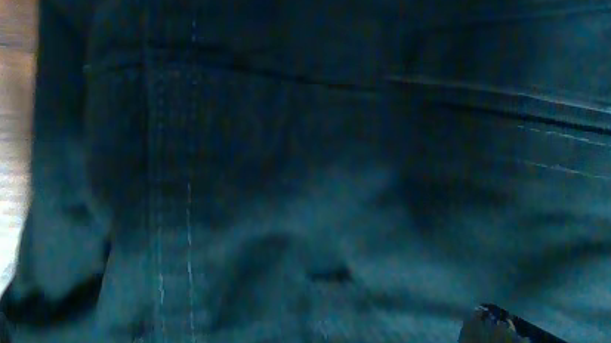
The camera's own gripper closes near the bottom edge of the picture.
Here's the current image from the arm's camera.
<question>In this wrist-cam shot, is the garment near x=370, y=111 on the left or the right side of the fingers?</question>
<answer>From what I can see, right.</answer>
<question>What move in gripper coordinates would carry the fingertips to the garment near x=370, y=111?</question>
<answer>Move the gripper 1.5 inches to the right, 0.9 inches up and 2.4 inches forward.</answer>
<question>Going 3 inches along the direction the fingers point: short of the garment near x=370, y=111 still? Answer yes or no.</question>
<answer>No</answer>
